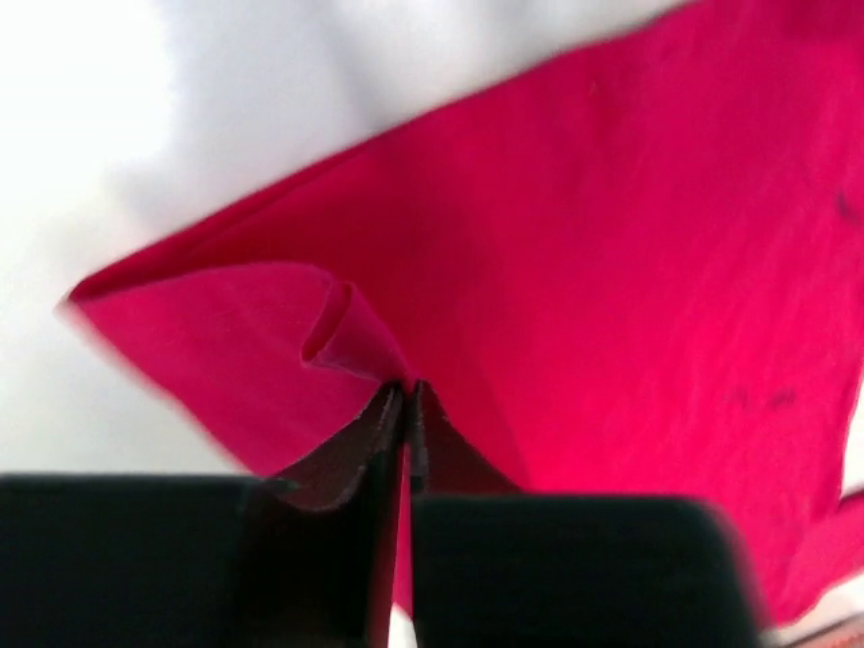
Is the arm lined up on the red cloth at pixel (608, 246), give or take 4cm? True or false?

False

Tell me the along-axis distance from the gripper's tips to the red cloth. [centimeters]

I'd say 8.0cm.

